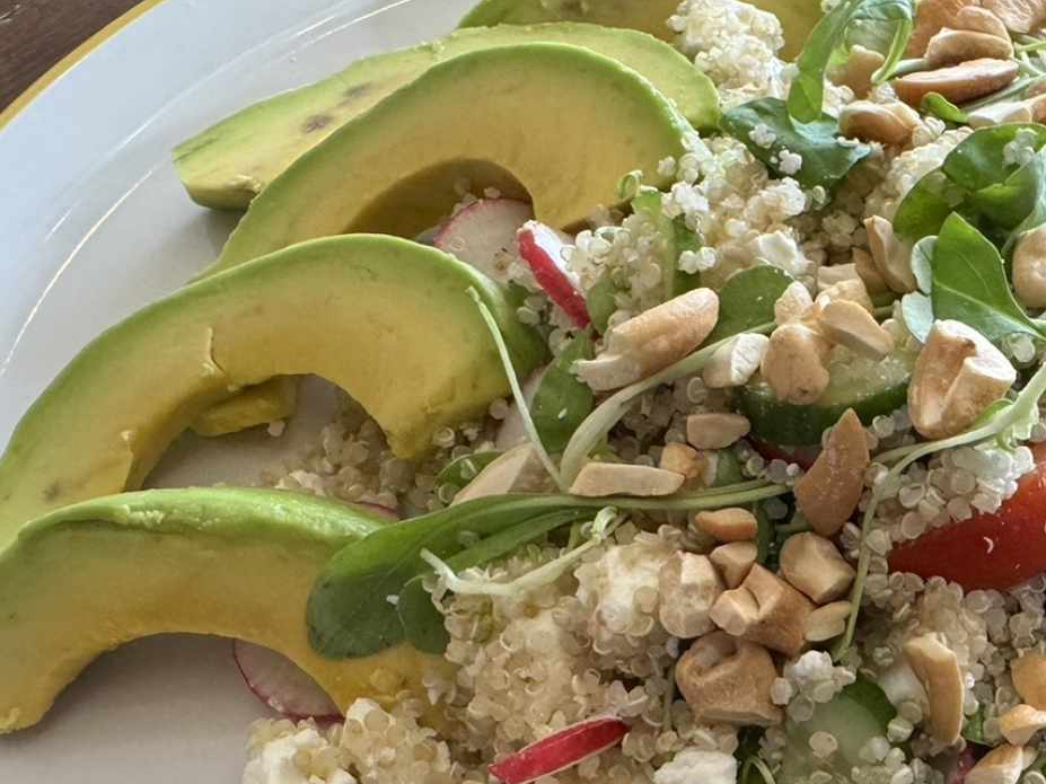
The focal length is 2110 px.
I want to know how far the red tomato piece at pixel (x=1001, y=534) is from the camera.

It's roughly 11.3 inches from the lens.

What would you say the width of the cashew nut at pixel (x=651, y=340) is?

0.3 inches

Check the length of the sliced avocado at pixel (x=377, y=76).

I'd put the sliced avocado at pixel (x=377, y=76) at 3.5 inches.

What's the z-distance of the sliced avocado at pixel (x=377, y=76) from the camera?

The camera is 14.9 inches from the sliced avocado at pixel (x=377, y=76).

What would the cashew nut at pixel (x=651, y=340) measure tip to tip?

Somewhere around 0.9 inches.

